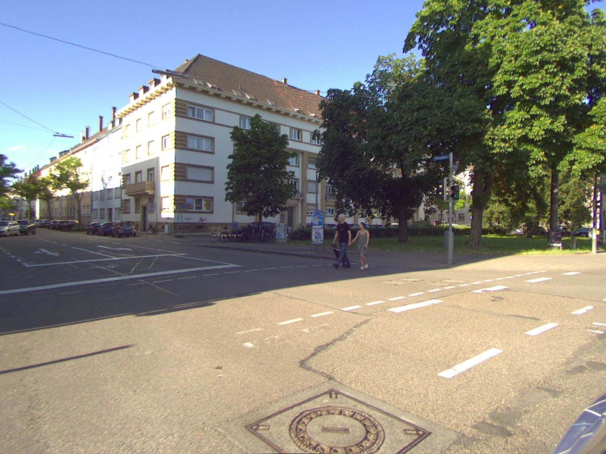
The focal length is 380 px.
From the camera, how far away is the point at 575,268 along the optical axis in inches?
524

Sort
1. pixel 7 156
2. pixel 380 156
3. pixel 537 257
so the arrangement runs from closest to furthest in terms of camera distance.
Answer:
pixel 537 257, pixel 380 156, pixel 7 156

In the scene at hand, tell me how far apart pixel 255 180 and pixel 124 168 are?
91.0 feet

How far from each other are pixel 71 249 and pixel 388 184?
19.4m

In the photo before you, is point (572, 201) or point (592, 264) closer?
point (592, 264)

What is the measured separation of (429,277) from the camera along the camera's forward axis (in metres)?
10.3

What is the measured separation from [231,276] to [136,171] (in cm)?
4015

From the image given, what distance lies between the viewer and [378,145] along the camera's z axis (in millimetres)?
19558

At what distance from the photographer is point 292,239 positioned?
86.6 feet

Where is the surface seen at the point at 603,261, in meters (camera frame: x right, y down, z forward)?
(12.18, 1.33, 15.51)

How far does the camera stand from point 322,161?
26918 mm

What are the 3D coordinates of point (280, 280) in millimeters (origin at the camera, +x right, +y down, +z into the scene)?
(-575, 1295, 9525)

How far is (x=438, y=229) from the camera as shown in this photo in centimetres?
4087

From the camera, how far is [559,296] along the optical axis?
7735 mm

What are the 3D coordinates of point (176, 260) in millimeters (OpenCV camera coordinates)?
(-4631, 1201, 13690)

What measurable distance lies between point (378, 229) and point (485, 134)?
62.3 feet

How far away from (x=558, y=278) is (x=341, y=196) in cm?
1450

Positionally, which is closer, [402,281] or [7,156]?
[402,281]

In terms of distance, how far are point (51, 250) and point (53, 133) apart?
66.5 ft

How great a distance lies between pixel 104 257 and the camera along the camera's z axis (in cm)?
1539

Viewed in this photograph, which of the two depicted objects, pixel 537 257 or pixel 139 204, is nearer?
pixel 537 257

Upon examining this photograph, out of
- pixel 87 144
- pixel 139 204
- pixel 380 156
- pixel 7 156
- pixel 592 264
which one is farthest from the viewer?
pixel 87 144

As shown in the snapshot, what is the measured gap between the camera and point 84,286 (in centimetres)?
899
